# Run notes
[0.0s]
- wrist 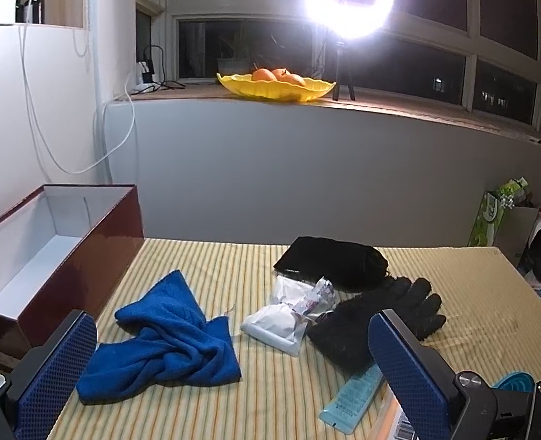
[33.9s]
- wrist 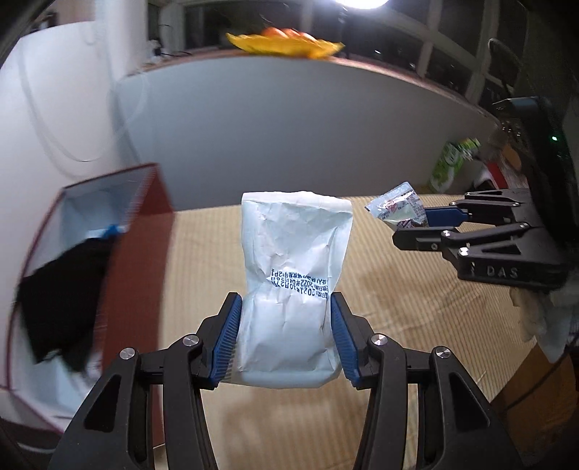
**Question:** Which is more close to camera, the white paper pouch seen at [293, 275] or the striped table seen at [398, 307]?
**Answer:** the white paper pouch

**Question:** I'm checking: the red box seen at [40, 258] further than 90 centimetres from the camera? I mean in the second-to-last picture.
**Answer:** no

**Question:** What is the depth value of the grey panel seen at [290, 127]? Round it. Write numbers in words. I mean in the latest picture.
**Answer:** fifty-six centimetres

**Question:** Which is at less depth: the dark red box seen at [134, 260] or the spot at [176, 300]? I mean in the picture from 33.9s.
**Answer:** the dark red box seen at [134, 260]

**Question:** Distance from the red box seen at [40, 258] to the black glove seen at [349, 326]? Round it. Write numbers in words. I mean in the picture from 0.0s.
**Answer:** forty-eight centimetres

